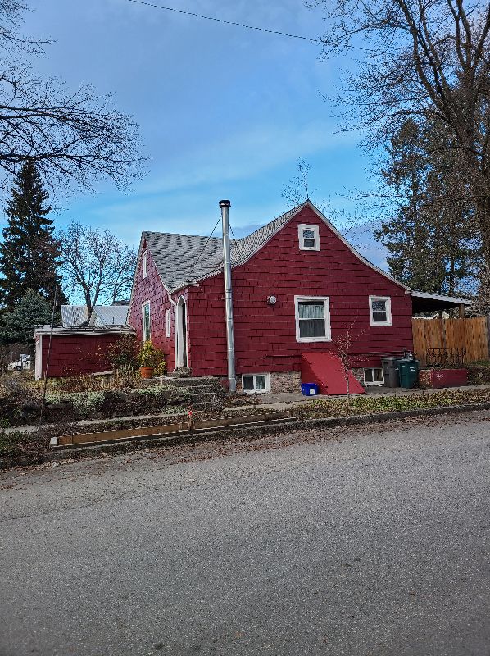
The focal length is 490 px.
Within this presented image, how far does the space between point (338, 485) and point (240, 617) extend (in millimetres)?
2901

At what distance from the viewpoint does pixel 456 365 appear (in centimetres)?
1994

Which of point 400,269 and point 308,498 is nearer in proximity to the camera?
point 308,498

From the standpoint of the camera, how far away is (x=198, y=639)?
8.88ft

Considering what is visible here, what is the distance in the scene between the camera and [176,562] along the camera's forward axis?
370cm

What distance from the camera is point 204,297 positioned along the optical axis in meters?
15.2

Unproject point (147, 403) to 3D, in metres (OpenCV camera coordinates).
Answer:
(-2.39, 1.86, 12.16)

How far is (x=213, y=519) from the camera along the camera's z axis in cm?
462

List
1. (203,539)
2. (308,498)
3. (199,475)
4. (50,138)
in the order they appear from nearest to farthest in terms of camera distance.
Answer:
1. (203,539)
2. (308,498)
3. (199,475)
4. (50,138)

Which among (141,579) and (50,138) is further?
(50,138)

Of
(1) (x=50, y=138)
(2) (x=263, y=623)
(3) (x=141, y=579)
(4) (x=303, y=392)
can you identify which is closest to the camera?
(2) (x=263, y=623)

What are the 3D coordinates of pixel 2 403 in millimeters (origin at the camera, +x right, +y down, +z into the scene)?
(-5516, 1727, 11266)

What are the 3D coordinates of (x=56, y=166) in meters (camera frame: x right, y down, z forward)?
(-3.39, -2.89, 8.87)

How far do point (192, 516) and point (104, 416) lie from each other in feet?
23.5

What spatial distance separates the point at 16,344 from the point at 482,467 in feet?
105

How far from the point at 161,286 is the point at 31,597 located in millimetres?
15388

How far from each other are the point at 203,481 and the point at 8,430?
18.8 ft

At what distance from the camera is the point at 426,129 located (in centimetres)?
1565

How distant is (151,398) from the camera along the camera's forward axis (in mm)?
12391

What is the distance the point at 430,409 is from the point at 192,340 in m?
7.05

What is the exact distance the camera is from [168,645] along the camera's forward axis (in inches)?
104

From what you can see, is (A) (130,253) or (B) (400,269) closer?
(B) (400,269)

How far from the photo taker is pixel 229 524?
14.6 ft
